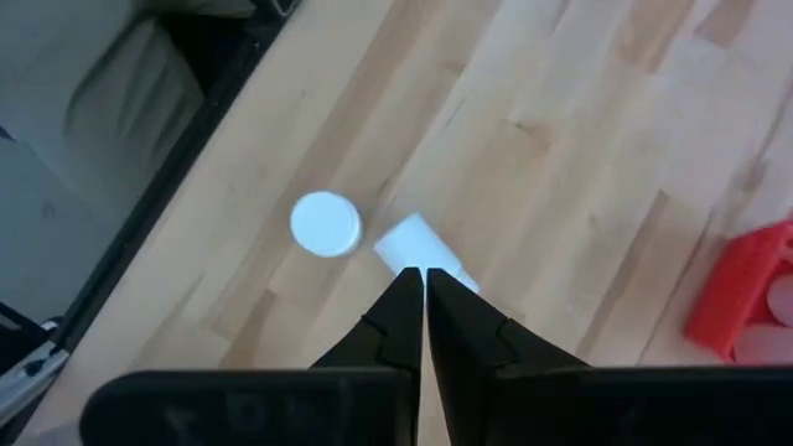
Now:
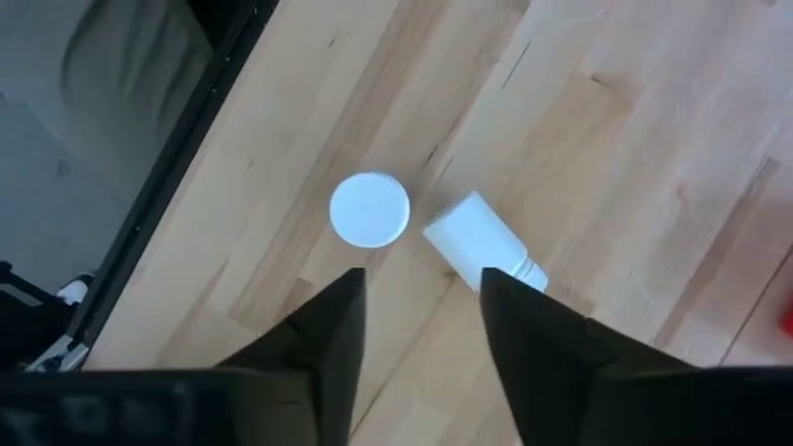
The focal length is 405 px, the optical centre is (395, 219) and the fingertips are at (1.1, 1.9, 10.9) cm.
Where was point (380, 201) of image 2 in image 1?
[333, 213]
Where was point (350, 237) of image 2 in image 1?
[307, 242]
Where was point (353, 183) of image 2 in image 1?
[311, 199]
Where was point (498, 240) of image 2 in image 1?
[436, 254]
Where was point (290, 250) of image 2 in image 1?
[261, 263]
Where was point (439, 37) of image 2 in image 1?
[391, 91]
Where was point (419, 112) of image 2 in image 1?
[375, 149]
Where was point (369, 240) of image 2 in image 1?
[324, 249]
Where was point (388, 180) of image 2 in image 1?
[341, 199]
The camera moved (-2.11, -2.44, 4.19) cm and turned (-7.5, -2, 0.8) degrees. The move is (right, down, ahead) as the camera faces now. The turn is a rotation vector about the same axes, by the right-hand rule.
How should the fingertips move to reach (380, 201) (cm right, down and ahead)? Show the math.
In image 1: (333, 213)
Lens distortion: small
Corrected for the turn = (333, 213) rotated by (7.5, 2, -0.8) degrees = (346, 160)
Parallax in y = 160 − 201 = -41 px
Pixels from centre = 160 − 219 = -59 px
Depth = (focal length × move down − pixels from centre × move ahead) ÷ parallax = (405 × (-2.44) − (-59) × 4.19) ÷ (-41) = (-988.2 − (-247.21)) ÷ (-41) = -740.99 ÷ (-41) = 18.1 cm
Right of the camera = (x − centre x) × depth ÷ focal length = (380 − 395) × 18.1 ÷ 405 = -0.7 cm
Down from the camera = (y − centre y) × depth ÷ focal length = (201 − 219) × 18.1 ÷ 405 = -0.8 cm
Offset = (right, down, depth) − fingertips = (-0.7, -0.8, 18.1) − (1.1, 1.9, 10.9) = (-1.8, -2.7, 7.2) cm
Would the fingertips close on that exact spot? no
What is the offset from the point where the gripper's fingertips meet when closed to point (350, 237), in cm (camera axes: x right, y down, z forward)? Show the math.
In image 1: (307, 242)
Lens distortion: small
Corrected for the turn = (307, 242) rotated by (7.5, 2, -0.8) degrees = (322, 190)
Parallax in y = 190 − 237 = -47 px
Pixels from centre = 190 − 219 = -29 px
Depth = (focal length × move down − pixels from centre × move ahead) ÷ parallax = (405 × (-2.44) − (-29) × 4.19) ÷ (-47) = (-988.2 − (-121.51)) ÷ (-47) = -866.69 ÷ (-47) = 18.4 cm
Right of the camera = (x − centre x) × depth ÷ focal length = (350 − 395) × 18.4 ÷ 405 = -2.0 cm
Down from the camera = (y − centre y) × depth ÷ focal length = (237 − 219) × 18.4 ÷ 405 = 0.8 cm
Offset = (right, down, depth) − fingertips = (-2.0, 0.8, 18.4) − (1.1, 1.9, 10.9) = (-3.1, -1.1, 7.5) cm
Would the fingertips close on that exact spot? no
